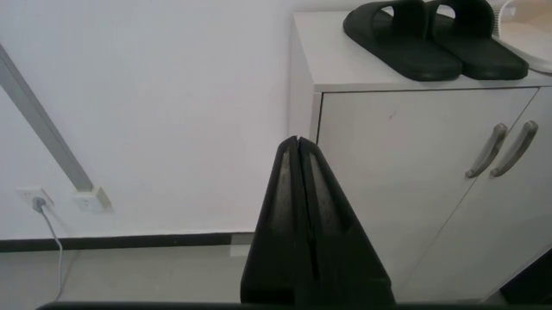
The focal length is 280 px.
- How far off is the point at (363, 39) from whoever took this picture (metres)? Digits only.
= 0.351
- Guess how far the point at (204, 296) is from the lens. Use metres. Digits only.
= 0.828
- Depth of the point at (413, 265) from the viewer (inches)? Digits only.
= 23.0
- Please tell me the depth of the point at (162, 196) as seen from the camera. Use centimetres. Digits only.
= 81.2
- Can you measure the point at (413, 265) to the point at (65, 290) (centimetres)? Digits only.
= 99.9
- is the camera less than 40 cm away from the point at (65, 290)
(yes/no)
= no
